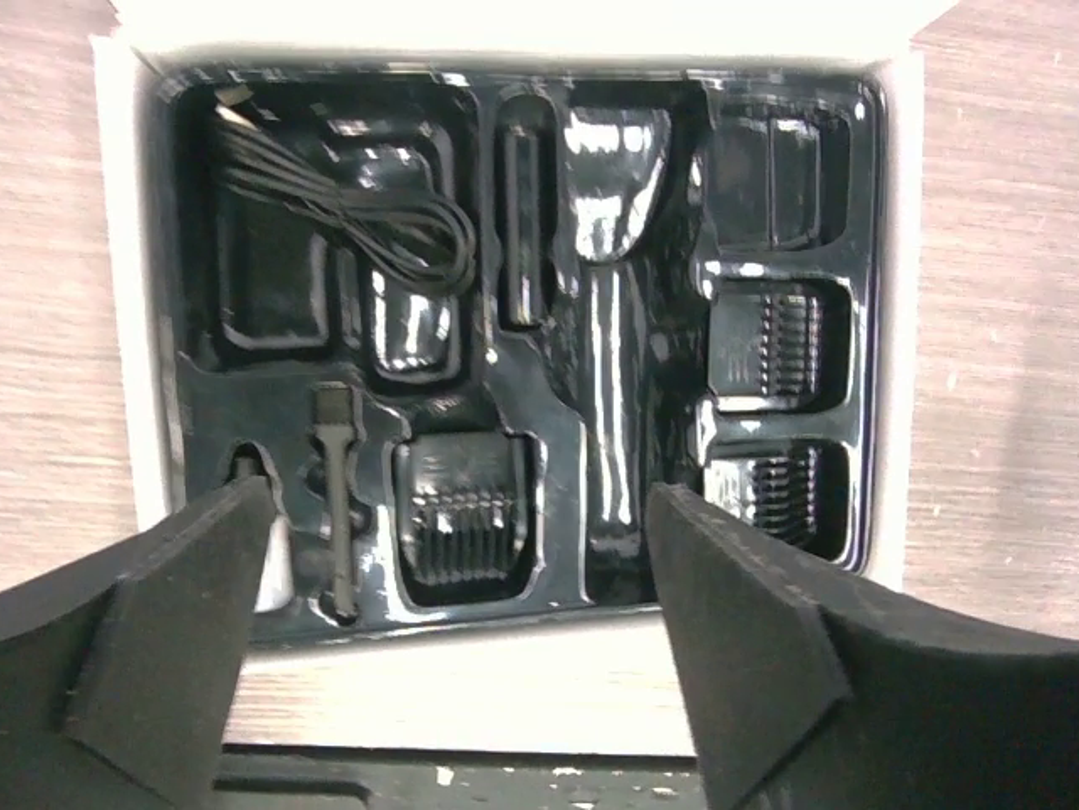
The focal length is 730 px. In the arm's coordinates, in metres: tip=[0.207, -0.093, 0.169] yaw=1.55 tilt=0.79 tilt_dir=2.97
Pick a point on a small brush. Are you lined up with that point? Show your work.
Small brush: at (334, 397)
Going straight down, the gripper lands at: (411, 431)
Offset right in the picture ≈ -0.026 m
Offset up in the picture ≈ 0.012 m
Picture right, in the arm's axes = (cos(yaw), sin(yaw)) = (cos(1.55), sin(1.55)) = (0.021, 1.000)
Picture up, in the arm's axes = (-sin(yaw), cos(yaw)) = (-1.000, 0.021)
Move = offset right × picture right + offset up × picture up = -0.026 × (0.021, 1.000) + 0.012 × (-1.000, 0.021) = (-0.013, -0.026) m
New position = tip + move = (0.207, -0.093) + (-0.013, -0.026) = (0.194, -0.119) m
Length of the move = √((-0.013)² + (-0.026)²) = 0.029 m
Lined up (within 0.02 m)? 0.029 ≥ 0.02, so no
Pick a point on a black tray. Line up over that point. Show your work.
Black tray: at (592, 380)
Going straight down, the gripper lands at: (411, 431)
Offset right in the picture ≈ 0.069 m
Offset up in the picture ≈ 0.017 m
Picture right, in the arm's axes = (cos(yaw), sin(yaw)) = (cos(1.55), sin(1.55)) = (0.021, 1.000)
Picture up, in the arm's axes = (-sin(yaw), cos(yaw)) = (-1.000, 0.021)
Move = offset right × picture right + offset up × picture up = 0.069 × (0.021, 1.000) + 0.017 × (-1.000, 0.021) = (-0.016, 0.069) m
New position = tip + move = (0.207, -0.093) + (-0.016, 0.069) = (0.191, -0.024) m
Length of the move = √((-0.016)² + 0.069²) = 0.071 m
Already lined up (within 0.02 m)? 0.071 ≥ 0.02, so no
